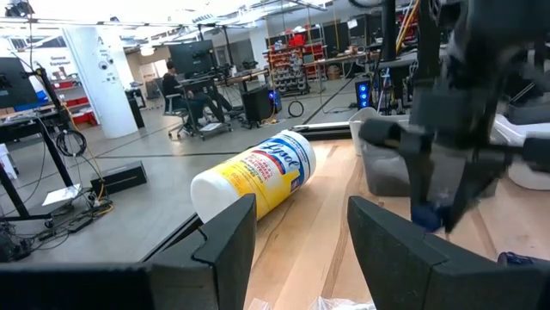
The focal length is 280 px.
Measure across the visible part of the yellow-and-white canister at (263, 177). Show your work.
True span ≈ 23.3 cm
Edge pixels: (196, 213), (314, 152)
Span in the image = √((314 - 196)² + (213 - 152)²) = 133 px
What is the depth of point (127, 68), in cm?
507.4
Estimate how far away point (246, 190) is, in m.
0.408
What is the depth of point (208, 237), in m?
0.071
